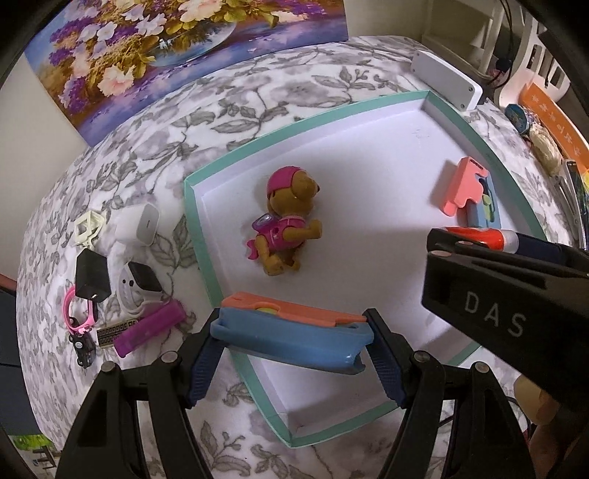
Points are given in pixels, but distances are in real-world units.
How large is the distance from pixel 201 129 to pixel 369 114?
7.85 inches

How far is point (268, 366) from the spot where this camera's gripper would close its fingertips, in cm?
5.6

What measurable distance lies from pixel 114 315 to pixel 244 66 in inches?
16.25

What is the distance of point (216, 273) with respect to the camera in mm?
167

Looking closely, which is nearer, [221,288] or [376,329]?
[376,329]

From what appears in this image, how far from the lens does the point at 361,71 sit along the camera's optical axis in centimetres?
22.8

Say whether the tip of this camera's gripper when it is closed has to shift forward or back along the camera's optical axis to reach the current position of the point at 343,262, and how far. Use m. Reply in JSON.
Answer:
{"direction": "forward", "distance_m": 0.034}

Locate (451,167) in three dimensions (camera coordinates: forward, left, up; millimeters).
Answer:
(175, -159, 86)

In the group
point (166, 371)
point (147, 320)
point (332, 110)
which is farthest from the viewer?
point (332, 110)

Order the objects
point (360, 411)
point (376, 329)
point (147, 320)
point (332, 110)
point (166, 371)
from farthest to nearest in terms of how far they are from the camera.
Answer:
point (332, 110) → point (147, 320) → point (360, 411) → point (376, 329) → point (166, 371)

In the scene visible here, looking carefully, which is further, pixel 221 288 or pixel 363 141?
pixel 363 141

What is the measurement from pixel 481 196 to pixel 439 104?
0.126m

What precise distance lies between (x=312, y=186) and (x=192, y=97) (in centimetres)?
29.4

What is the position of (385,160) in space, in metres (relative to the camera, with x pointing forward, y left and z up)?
(0.186, -0.086, 0.086)

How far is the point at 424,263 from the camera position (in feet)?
0.508

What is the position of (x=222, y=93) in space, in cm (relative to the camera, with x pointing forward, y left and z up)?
(25.7, 10.2, 23.2)

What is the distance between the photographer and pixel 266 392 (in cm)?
13.2

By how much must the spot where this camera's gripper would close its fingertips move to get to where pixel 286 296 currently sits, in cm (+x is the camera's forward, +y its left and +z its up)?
(3.3, 0.5, 0.3)

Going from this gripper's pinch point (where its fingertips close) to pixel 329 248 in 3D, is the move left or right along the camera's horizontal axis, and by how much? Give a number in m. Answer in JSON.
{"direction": "right", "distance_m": 0.027}

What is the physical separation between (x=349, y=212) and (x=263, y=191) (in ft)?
0.251

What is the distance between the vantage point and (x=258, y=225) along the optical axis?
0.154 m

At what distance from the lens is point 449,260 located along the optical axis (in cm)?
5.7

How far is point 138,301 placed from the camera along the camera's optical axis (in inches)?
6.65

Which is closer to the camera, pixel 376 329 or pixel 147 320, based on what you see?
pixel 376 329

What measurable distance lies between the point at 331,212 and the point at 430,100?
0.197 m

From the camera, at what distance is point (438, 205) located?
0.545 ft

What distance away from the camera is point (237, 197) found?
0.195m
